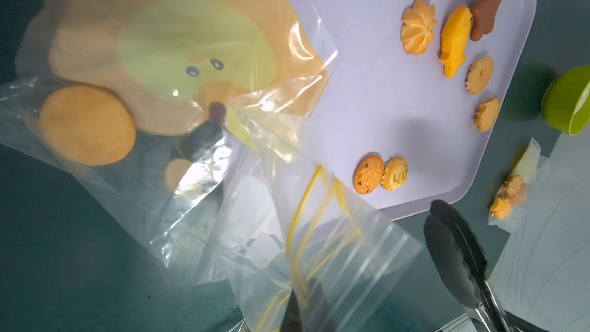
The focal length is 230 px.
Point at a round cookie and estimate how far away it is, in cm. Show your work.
Position in the image: (86, 122)
Endpoints: (78, 162), (97, 87)
Size in pixels = sqrt((97 - 78)^2 + (162 - 87)^2) = 77 px
Real size ≈ 4.5 cm
Depth = focal length * real size / size in pixels = 230 * 4.5 / 77 = 13.4 cm
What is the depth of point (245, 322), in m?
0.249
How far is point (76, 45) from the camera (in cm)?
11.5
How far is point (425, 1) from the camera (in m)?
0.215
